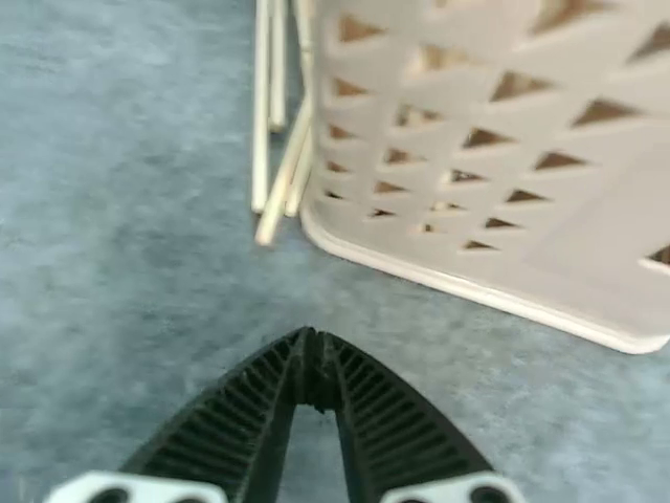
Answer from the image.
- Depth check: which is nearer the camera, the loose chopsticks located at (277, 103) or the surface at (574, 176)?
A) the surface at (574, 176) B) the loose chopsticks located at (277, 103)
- A
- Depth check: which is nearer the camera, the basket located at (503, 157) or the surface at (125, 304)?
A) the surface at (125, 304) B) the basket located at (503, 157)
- B
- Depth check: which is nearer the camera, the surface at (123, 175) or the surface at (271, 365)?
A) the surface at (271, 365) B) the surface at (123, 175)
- A
